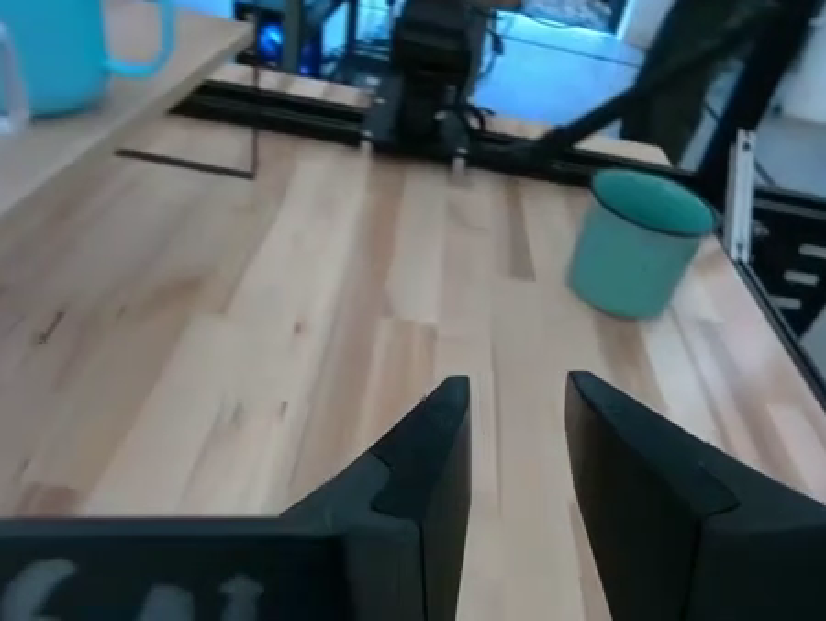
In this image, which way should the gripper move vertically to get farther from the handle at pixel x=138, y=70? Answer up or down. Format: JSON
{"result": "down"}
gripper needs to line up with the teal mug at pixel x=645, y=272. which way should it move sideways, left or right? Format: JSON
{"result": "right"}
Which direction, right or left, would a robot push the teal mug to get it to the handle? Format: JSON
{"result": "left"}
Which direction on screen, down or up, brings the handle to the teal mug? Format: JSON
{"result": "down"}
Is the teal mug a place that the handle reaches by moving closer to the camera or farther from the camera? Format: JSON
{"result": "farther"}
